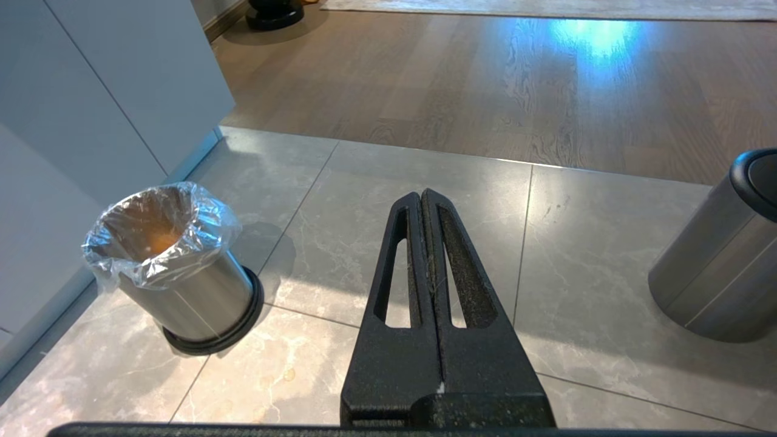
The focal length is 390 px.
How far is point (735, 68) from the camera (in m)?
1.285
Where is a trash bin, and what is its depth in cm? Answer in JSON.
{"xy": [160, 237], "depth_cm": 77.2}
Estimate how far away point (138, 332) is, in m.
0.857
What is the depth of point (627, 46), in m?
1.433
